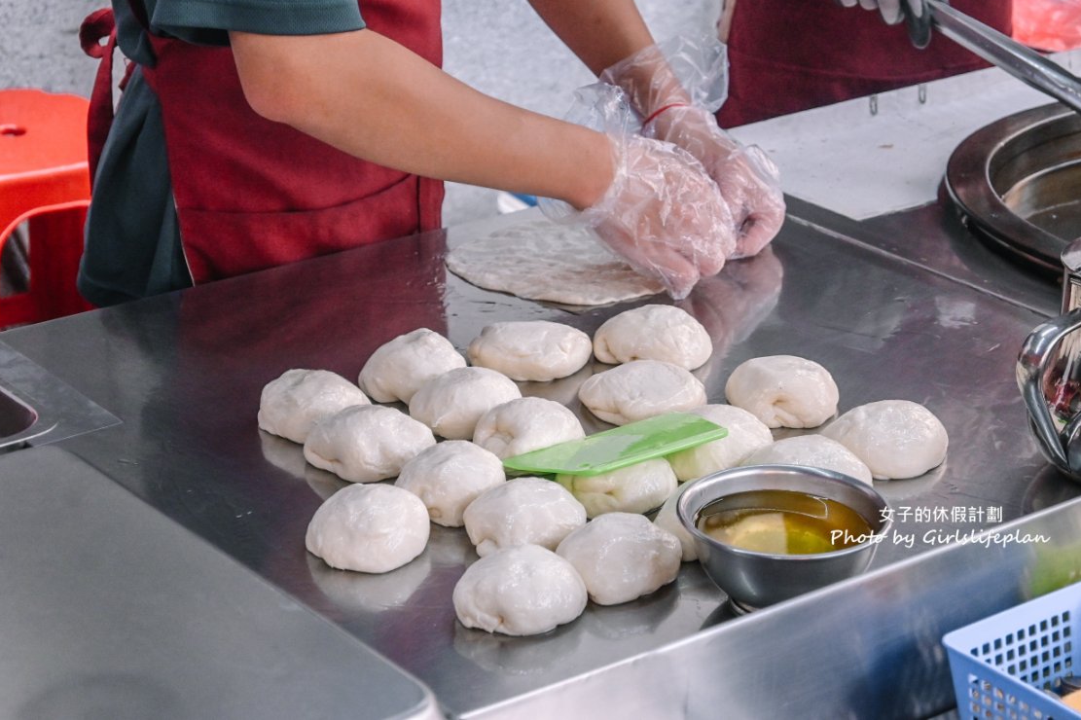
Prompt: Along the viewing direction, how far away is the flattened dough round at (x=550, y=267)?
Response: 1.47 metres

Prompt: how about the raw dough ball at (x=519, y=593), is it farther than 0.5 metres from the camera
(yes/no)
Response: Yes

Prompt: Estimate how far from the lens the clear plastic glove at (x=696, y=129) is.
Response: 1.52 metres

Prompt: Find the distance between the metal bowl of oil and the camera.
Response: 1.09 metres

